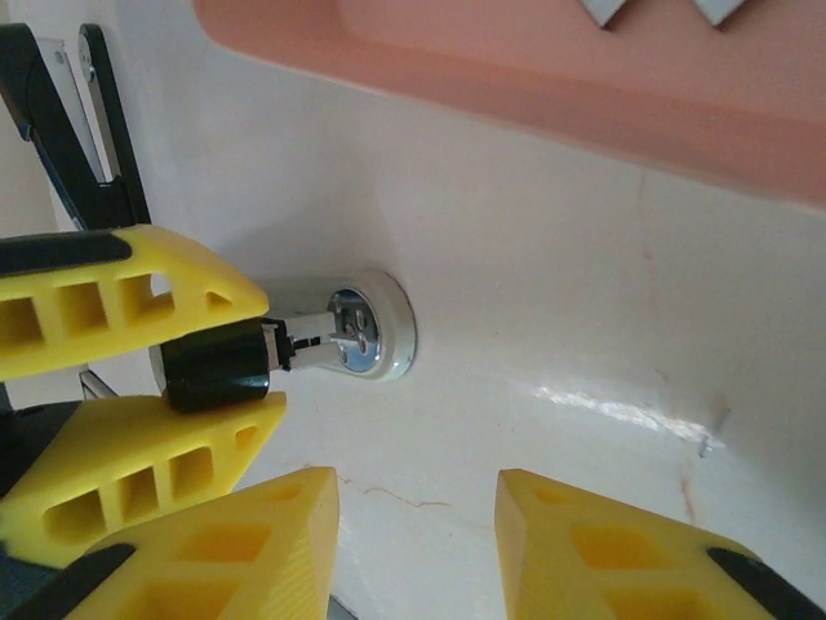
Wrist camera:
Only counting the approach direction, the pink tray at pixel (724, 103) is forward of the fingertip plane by 1 in.
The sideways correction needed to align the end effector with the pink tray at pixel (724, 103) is 2 in right.
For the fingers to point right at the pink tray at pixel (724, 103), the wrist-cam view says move up.
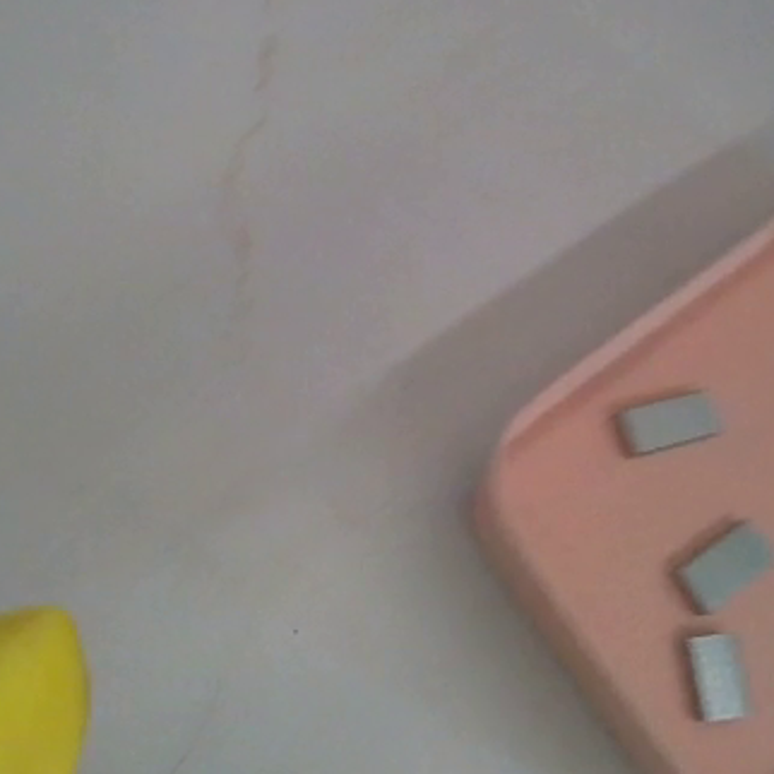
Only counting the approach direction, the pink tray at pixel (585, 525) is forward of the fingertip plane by 5 in.
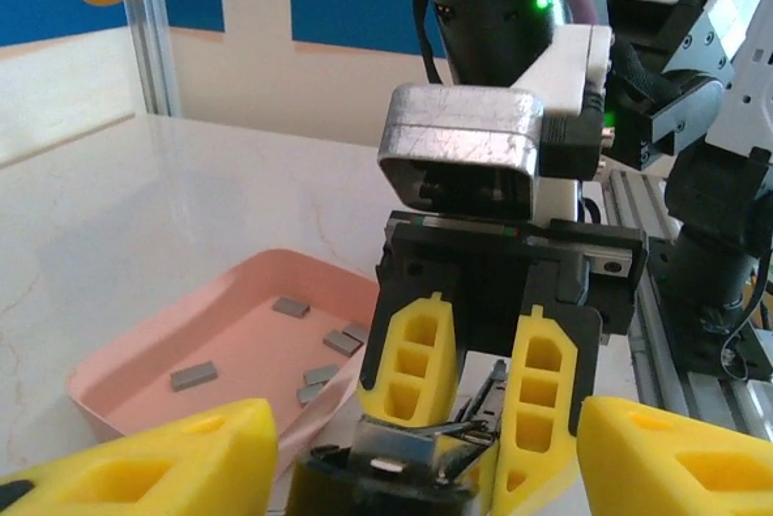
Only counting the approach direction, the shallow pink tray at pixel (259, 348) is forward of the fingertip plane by 9 in.
